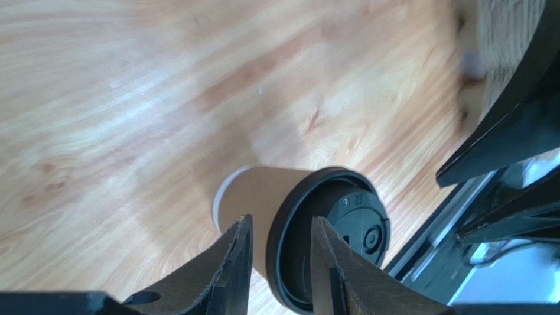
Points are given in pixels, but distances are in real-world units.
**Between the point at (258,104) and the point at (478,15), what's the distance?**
26 centimetres

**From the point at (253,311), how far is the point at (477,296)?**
45 centimetres

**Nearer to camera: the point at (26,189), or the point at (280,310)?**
the point at (26,189)

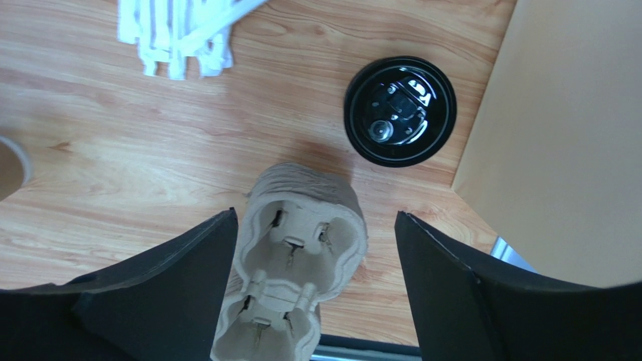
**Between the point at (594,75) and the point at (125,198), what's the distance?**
44 centimetres

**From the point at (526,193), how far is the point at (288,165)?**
20 centimetres

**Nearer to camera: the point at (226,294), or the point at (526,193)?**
the point at (526,193)

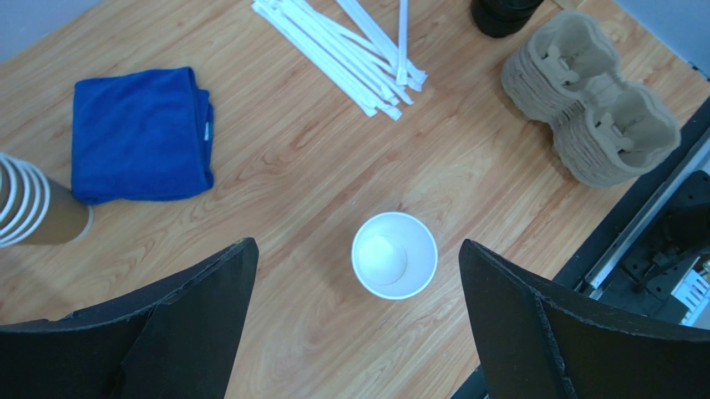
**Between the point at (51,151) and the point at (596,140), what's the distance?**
66 centimetres

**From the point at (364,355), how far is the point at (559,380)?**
38 centimetres

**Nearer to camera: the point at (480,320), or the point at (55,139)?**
the point at (480,320)

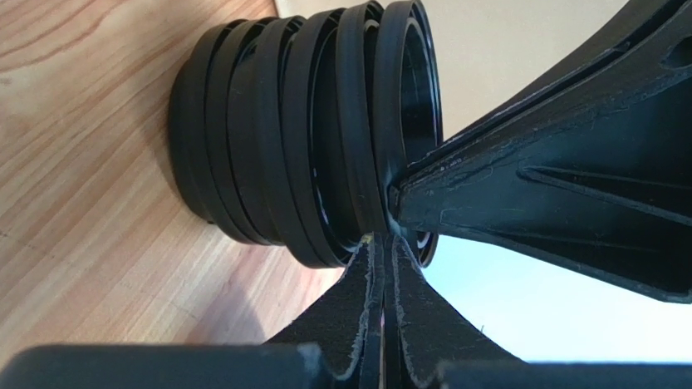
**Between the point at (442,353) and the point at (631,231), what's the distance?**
9 centimetres

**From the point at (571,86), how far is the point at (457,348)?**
8 centimetres

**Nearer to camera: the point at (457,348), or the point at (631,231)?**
the point at (457,348)

